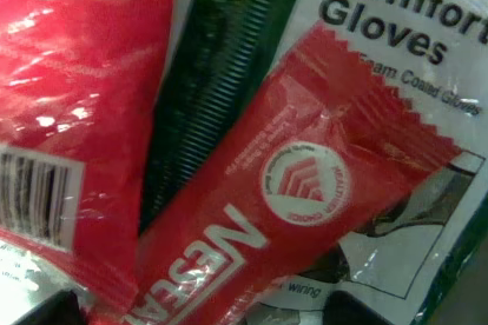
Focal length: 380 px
Q1. To move the barcode farther from the frame's centre, would a right or left pan of the camera help?
A1. Right.

Q2. If I put my fingers on the left side of the red packet at (329, 151), from the camera's view, are they between the red packet at (329, 151) and the green packet at (460, 27)?
A2. No.

Q3. To increase the gap between the barcode and the green packet at (460, 27) by moving only the barcode, do I sweep it left or right in the image?
A3. Left.

Q4. In photo terms, if a rope tied to the red packet at (329, 151) is pulled leftwards, does the red packet at (329, 151) move away from the centre or toward the centre?
A4. Toward the centre.

